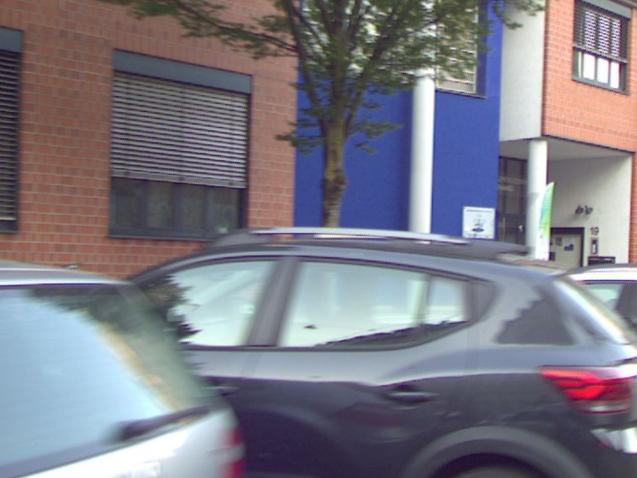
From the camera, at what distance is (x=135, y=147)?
41.8 ft

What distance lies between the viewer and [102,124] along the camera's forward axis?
12.4 m

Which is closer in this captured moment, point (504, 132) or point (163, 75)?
point (163, 75)

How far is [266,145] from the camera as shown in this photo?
46.5 ft

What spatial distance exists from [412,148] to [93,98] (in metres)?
6.93

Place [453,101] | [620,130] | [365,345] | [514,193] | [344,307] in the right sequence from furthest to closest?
[514,193]
[620,130]
[453,101]
[344,307]
[365,345]

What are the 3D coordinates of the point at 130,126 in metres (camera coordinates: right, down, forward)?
(-2.66, -1.52, 12.71)

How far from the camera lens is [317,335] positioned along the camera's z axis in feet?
13.3

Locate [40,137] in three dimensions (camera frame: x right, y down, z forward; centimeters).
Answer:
(-364, -127, 1183)

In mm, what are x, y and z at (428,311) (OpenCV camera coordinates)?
(475, 301, 3819)

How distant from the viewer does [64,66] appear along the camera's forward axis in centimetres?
1203

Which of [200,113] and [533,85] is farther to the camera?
[533,85]

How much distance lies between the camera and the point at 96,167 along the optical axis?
12.3 meters

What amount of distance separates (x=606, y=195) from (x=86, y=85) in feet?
46.1

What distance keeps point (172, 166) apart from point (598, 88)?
36.4ft

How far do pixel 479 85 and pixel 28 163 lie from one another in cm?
1001

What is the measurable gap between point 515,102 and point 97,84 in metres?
10.3

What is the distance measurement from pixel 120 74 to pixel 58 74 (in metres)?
0.93

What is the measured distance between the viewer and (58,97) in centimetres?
1198

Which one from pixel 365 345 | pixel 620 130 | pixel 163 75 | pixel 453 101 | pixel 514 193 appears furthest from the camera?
pixel 514 193

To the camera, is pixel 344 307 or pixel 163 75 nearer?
pixel 344 307

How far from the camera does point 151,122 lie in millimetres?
12937

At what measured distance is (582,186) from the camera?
22.4 metres
